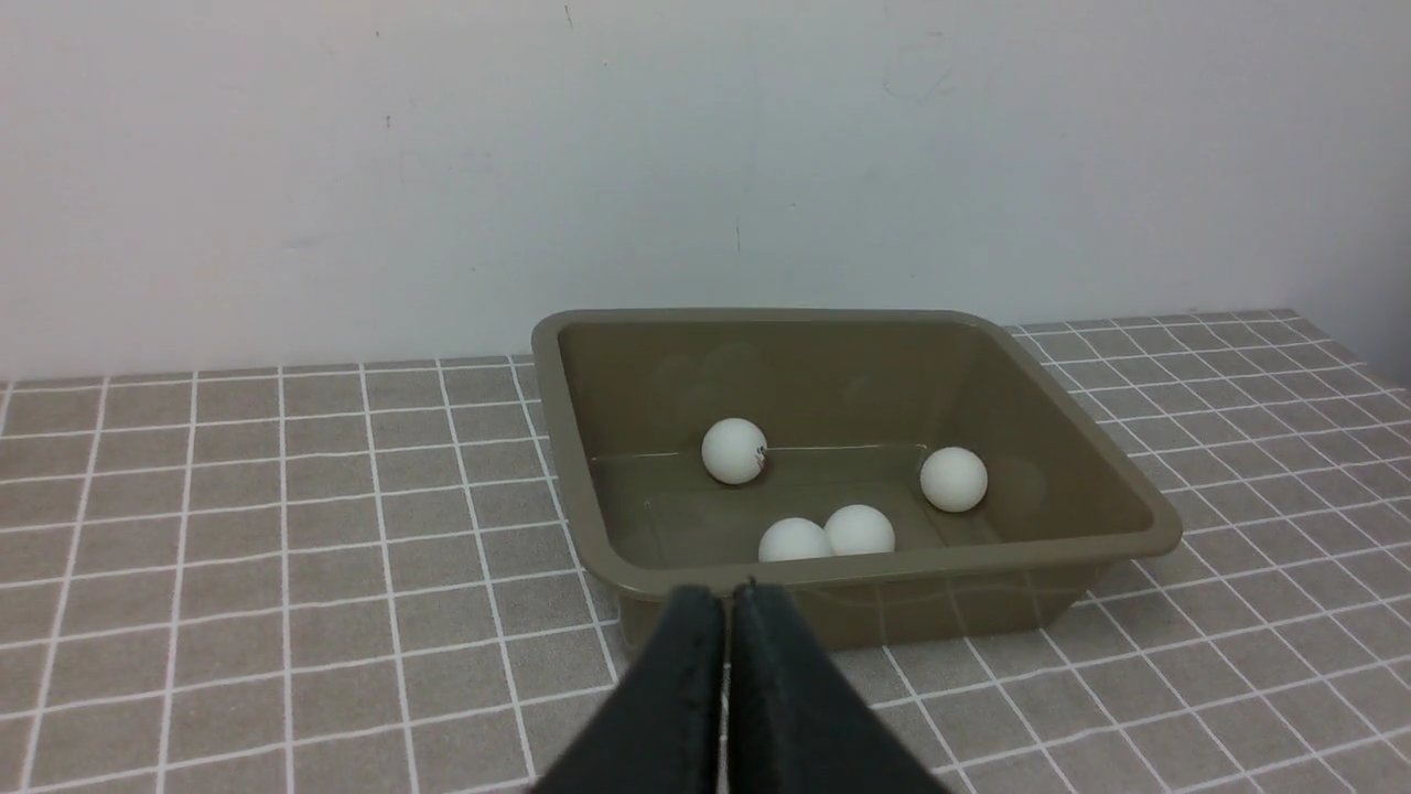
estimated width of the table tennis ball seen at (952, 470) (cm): 3.9
